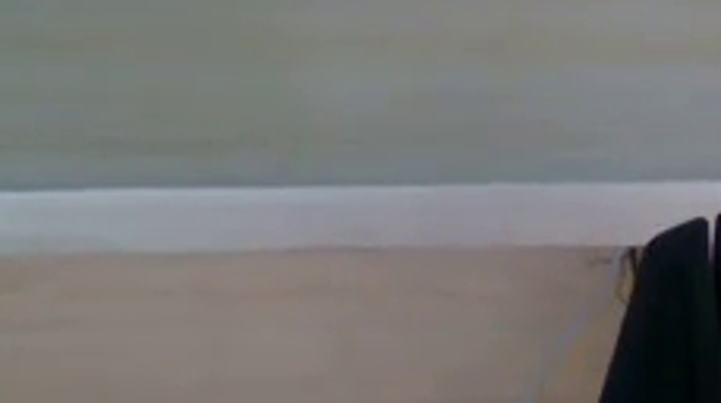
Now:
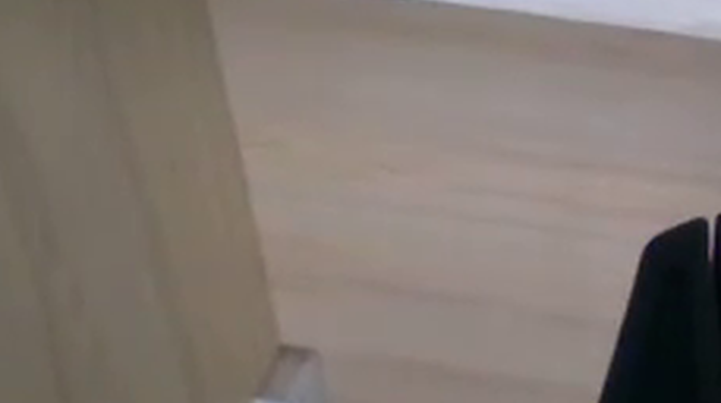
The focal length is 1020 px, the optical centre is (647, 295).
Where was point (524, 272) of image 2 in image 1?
[182, 374]
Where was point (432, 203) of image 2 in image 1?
[53, 319]
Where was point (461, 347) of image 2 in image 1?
out of view
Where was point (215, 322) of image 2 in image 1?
out of view
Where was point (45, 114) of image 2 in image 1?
out of view
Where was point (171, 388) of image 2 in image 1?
out of view
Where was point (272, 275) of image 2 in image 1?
out of view
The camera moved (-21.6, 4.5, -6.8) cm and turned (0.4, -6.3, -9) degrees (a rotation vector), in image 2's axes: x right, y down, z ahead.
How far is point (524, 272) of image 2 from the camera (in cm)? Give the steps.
Same point in image 1: (182, 374)
Lens distortion: small
With the camera's turn undone = (182, 374) rotated by (-0.4, 6.3, 9) degrees = (304, 316)
Parallax in x = 304 − 524 = -220 px
Pixels from centre = 304 − 647 = -343 px
Depth = (focal length × move right − pixels from centre × move ahead) ÷ parallax = (1020 × (-21.6) − (-343) × (-6.8)) ÷ (-220) = (-22032 − 2332.4) ÷ (-220) = -24364.4 ÷ (-220) = 110.7 cm
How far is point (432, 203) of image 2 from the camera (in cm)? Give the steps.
Same point in image 1: (53, 319)
Lens distortion: too large to triangulate
Depth by eye ≈ 104.1 cm
